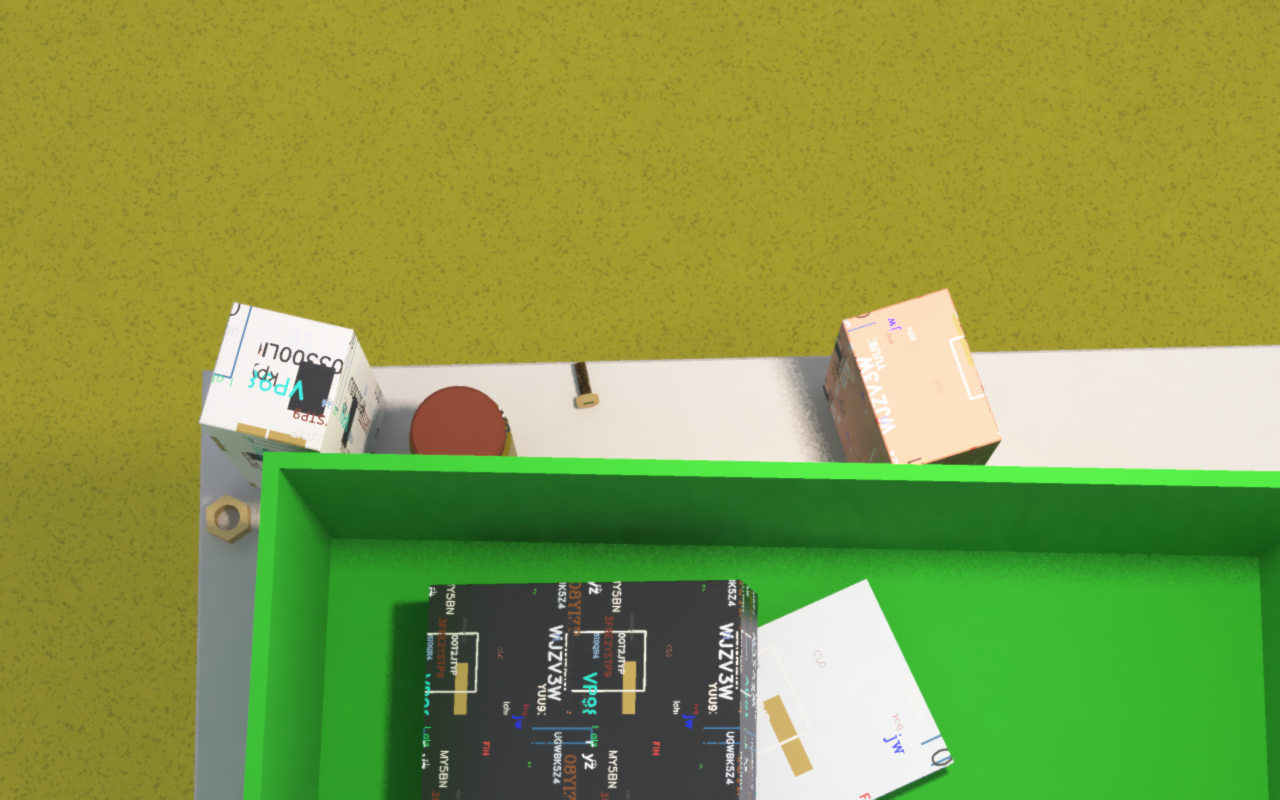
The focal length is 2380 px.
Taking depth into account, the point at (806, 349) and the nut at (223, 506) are 111 cm apart.
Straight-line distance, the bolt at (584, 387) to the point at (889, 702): 28 cm.
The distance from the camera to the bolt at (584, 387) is 151 cm.
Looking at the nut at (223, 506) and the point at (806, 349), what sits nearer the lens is the nut at (223, 506).
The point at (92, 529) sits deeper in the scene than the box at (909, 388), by 111 cm.
